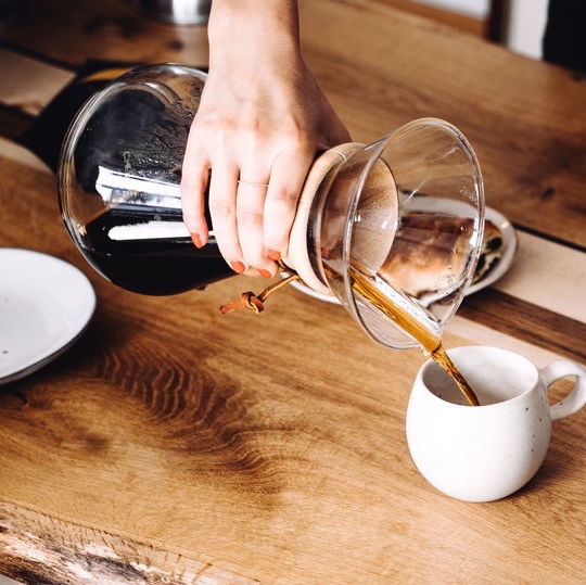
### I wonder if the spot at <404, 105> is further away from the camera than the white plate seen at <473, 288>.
Yes.

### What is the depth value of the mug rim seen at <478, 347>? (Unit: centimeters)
Roughly 78.5 cm.

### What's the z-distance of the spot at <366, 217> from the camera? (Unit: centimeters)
Roughly 77.1 cm from the viewpoint.

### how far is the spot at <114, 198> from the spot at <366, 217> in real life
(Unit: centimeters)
Looks like 13.5 cm.

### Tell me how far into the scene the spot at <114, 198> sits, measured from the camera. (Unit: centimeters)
Somewhere near 80.0 cm.

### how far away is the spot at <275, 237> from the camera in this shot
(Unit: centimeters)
74.6 cm from the camera.

